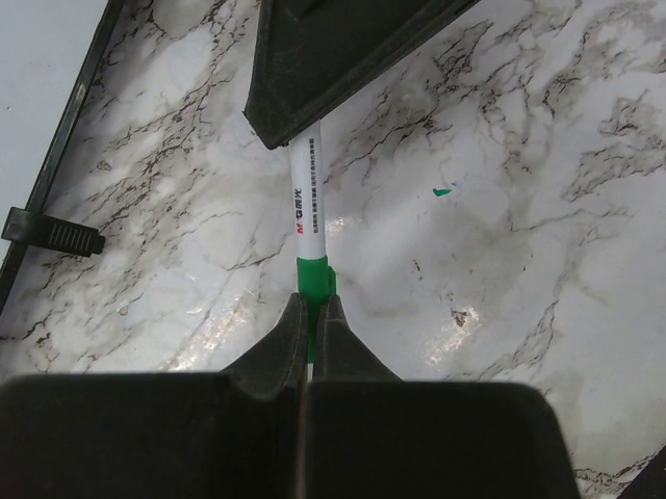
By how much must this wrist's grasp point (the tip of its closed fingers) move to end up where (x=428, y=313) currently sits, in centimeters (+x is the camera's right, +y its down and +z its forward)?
(5.0, 0.9, 4.2)

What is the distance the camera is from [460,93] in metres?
0.20

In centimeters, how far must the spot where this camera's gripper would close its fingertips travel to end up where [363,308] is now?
4.5

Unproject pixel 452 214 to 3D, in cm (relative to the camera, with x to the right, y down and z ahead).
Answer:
(5.6, -1.9, 19.7)

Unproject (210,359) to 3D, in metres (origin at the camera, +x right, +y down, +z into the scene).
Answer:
(-0.057, 0.048, 0.184)

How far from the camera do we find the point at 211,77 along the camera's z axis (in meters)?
0.20

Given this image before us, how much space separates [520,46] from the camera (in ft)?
0.69

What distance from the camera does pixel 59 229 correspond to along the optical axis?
16.2 centimetres

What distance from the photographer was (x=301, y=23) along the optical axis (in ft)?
0.32

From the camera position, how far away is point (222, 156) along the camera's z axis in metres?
0.20

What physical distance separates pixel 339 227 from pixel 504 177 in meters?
0.09

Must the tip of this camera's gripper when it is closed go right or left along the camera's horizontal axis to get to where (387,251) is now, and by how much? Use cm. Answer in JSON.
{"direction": "right", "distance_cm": 3.1}

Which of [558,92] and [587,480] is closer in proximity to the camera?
[587,480]

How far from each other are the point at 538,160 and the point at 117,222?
20.7 centimetres

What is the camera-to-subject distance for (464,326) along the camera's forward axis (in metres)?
0.19

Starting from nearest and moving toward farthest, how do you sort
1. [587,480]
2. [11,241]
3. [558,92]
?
1. [11,241]
2. [587,480]
3. [558,92]

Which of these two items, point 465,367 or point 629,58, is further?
point 629,58

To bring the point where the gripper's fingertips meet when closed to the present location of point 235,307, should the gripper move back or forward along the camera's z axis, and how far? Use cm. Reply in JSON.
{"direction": "forward", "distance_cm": 3.9}

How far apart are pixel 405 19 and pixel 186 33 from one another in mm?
158

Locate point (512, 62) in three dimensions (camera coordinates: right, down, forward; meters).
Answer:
(0.091, -0.099, 0.208)

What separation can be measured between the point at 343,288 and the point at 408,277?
31 mm

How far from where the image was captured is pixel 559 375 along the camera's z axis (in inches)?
7.46

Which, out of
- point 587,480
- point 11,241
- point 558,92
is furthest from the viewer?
point 558,92

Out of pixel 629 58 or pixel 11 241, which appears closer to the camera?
pixel 11 241

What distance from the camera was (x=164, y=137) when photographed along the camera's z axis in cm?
19.6

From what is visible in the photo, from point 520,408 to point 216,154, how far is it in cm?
18.9

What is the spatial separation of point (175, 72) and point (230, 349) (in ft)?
0.45
